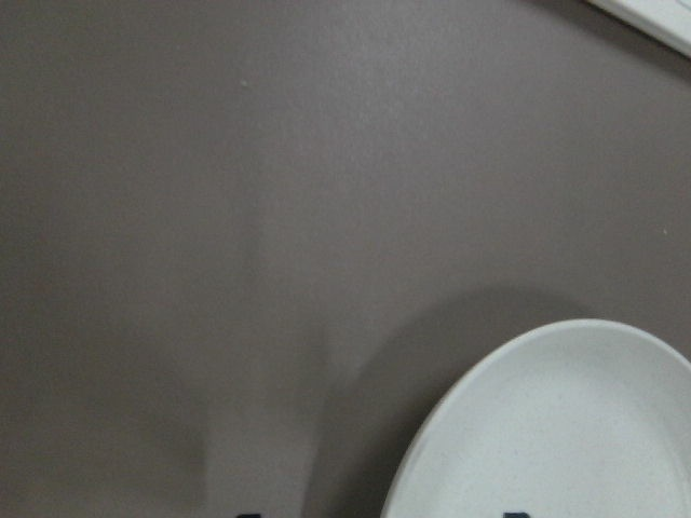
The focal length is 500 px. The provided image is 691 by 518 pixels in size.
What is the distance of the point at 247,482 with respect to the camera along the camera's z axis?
0.188 meters

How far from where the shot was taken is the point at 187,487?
0.181m

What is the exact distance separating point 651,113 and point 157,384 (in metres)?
0.292

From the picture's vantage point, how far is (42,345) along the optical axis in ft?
0.556

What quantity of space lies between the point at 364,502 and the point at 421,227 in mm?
118

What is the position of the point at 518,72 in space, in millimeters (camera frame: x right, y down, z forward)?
(87, -96, 254)

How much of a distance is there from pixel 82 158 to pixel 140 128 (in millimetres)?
23

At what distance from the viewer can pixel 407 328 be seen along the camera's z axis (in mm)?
218

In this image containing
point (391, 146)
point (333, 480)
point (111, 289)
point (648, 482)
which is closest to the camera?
point (111, 289)

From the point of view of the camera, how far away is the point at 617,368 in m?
0.241

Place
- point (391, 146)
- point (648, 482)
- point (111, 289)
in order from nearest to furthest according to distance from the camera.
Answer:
point (111, 289), point (391, 146), point (648, 482)

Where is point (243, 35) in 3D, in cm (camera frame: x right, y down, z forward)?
(-4.2, -9.3, 20.6)

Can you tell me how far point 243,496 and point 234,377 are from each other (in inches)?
1.74

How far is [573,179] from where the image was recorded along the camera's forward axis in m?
0.259

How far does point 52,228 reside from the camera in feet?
0.571

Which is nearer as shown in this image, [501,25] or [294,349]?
[294,349]

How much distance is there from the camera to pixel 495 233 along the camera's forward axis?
0.786 ft

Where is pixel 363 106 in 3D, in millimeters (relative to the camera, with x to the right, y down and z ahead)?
(8, -69, 222)

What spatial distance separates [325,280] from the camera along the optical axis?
8.17 inches

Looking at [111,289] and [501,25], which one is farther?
[501,25]

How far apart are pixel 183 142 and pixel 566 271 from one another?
19.0 centimetres

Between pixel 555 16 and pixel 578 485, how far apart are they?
0.236 meters

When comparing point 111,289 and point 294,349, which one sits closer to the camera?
point 111,289
